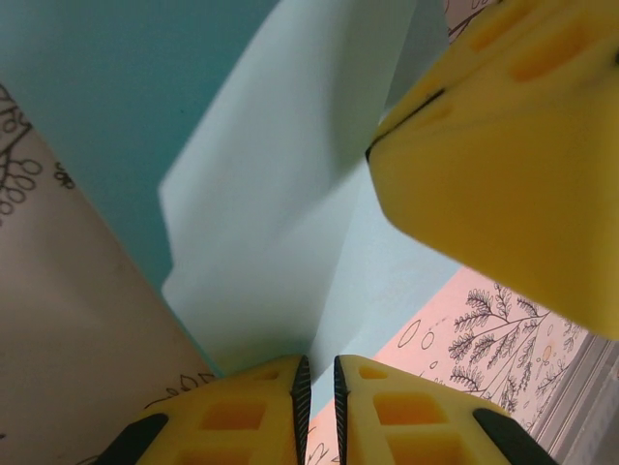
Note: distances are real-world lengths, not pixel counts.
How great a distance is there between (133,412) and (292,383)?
0.101 ft

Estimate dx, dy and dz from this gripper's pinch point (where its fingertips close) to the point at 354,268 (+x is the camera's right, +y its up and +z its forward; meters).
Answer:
(0.009, 0.025, 0.004)

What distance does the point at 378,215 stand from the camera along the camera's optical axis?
0.10 meters

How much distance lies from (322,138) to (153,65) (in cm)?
3.7

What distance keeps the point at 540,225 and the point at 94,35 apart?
0.07 meters

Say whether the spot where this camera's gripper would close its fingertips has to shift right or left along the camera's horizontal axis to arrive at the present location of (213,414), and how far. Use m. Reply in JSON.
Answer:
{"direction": "left", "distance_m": 0.020}

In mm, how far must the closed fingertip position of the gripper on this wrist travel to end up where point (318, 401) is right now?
11

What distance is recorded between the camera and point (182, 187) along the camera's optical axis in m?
0.07

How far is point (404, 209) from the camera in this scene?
0.06 meters

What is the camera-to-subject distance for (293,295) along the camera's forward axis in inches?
3.42

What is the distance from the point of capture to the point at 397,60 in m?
0.09

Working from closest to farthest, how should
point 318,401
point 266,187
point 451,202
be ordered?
point 451,202 → point 266,187 → point 318,401

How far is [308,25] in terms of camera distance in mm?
76

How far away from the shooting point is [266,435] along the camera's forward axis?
5.7 centimetres

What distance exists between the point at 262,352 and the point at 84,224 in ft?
0.15

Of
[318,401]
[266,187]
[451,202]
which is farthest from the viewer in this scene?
[318,401]

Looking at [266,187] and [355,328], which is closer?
[266,187]

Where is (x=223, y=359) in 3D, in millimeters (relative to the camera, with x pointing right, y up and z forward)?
(-19, -27, 79)

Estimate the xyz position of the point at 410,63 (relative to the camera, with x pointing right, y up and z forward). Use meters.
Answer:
(0.025, 0.043, 0.096)

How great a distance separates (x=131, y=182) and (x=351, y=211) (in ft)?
0.17

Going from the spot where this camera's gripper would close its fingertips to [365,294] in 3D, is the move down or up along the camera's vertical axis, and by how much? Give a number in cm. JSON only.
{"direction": "up", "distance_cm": 1.8}

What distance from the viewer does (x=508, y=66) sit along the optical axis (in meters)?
0.05

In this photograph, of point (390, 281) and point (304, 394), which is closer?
point (304, 394)

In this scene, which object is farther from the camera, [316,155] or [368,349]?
[368,349]

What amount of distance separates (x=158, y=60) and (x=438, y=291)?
4.05 inches

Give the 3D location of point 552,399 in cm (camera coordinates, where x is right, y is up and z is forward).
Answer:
(13.8, -9.6, 21.4)

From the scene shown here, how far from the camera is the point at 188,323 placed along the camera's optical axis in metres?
0.07
